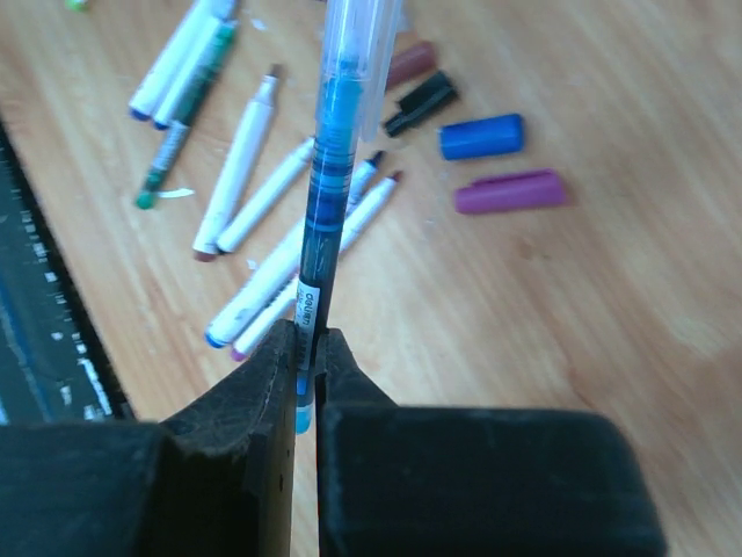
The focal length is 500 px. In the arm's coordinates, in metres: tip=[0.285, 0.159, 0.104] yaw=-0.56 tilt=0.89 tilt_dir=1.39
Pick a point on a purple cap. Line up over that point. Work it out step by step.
Purple cap: pixel (526, 190)
Spot straight below the gripper: (401, 301)
Gap right in the image ≈ 0.054 m
Gap up in the image ≈ 0.047 m
Image right, in the arm's axes = (cos(yaw), sin(yaw)) = (cos(-0.56), sin(-0.56)) = (0.847, -0.531)
Image up, in the arm's axes = (-sin(yaw), cos(yaw)) = (0.531, 0.847)
Move = gap right × image right + gap up × image up = 0.054 × (0.847, -0.531) + 0.047 × (0.531, 0.847) = (0.071, 0.011) m
Goal = tip + move = (0.285, 0.159) + (0.071, 0.011) = (0.356, 0.170) m
Length of the move = √(0.071² + 0.011²) = 0.072 m
Lined up before the move (within 0.02 m)? 0.072 ≥ 0.02, so no
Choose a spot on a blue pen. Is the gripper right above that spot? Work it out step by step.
Blue pen: pixel (356, 70)
Spot straight below the gripper: (401, 301)
Gap right in the image ≈ 0.029 m (measured in the arm's xy plane; from this camera angle, the point appears left of the landing spot)
Gap up in the image ≈ 0.063 m
Image right, in the arm's axes = (cos(yaw), sin(yaw)) = (cos(-0.56), sin(-0.56)) = (0.847, -0.531)
Image up, in the arm's axes = (-sin(yaw), cos(yaw)) = (0.531, 0.847)
Move = gap right × image right + gap up × image up = 0.029 × (0.847, -0.531) + 0.063 × (0.531, 0.847) = (0.058, 0.038) m
Goal = tip + move = (0.285, 0.159) + (0.058, 0.038) = (0.343, 0.197) m
Length of the move = √(0.058² + 0.038²) = 0.069 m
Lined up (within 0.02 m)? 0.069 ≥ 0.02, so no
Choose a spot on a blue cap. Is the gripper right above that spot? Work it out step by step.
Blue cap: pixel (492, 136)
Spot straight below the gripper: (401, 301)
Gap right in the image ≈ 0.042 m
Gap up in the image ≈ 0.069 m
Image right, in the arm's axes = (cos(yaw), sin(yaw)) = (cos(-0.56), sin(-0.56)) = (0.847, -0.531)
Image up, in the arm's axes = (-sin(yaw), cos(yaw)) = (0.531, 0.847)
Move = gap right × image right + gap up × image up = 0.042 × (0.847, -0.531) + 0.069 × (0.531, 0.847) = (0.072, 0.036) m
Goal = tip + move = (0.285, 0.159) + (0.072, 0.036) = (0.357, 0.195) m
Length of the move = √(0.072² + 0.036²) = 0.080 m
Lined up (within 0.02 m)? 0.080 ≥ 0.02, so no
